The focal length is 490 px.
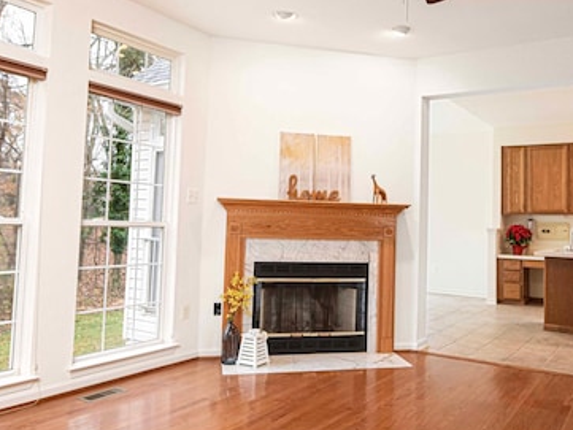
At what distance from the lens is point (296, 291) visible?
4.65m

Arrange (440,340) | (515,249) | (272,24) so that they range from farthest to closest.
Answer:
(515,249), (440,340), (272,24)

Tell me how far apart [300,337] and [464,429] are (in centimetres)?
198

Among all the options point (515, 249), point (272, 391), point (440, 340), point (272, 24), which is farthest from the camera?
point (515, 249)

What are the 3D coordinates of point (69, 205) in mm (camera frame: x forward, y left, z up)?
(3733, 1472, 69)

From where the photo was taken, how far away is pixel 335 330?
4671mm

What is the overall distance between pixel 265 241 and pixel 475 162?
4958mm

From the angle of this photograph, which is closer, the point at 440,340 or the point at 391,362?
the point at 391,362

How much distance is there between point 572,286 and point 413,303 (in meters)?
2.26

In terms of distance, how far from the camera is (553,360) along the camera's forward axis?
4248 mm

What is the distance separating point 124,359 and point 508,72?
4.03m

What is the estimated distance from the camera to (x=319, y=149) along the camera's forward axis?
185 inches

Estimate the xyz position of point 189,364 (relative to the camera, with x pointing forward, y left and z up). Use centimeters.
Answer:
(443, 79, -127)

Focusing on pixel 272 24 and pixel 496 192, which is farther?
pixel 496 192

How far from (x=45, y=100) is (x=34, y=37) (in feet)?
1.38

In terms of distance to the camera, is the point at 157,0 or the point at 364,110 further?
the point at 364,110

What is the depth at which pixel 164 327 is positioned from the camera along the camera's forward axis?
4438 mm

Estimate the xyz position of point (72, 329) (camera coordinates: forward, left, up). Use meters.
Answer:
(3.77, 1.46, -0.80)

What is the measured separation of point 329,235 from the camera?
15.1 feet

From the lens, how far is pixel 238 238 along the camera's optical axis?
455 centimetres

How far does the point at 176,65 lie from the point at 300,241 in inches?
74.2

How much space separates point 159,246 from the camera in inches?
174

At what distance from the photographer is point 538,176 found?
23.8 feet
